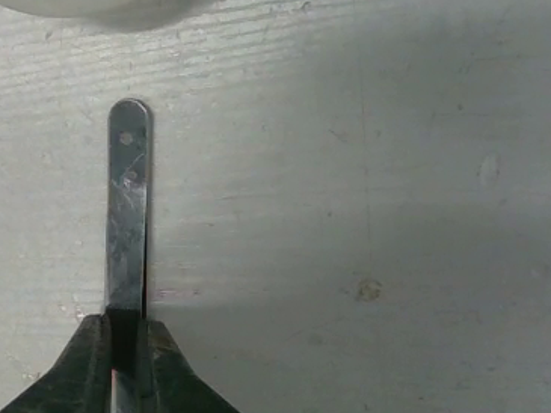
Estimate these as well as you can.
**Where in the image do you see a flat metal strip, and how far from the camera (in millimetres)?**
(127, 199), 140 mm

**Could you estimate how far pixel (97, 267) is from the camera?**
144 mm.

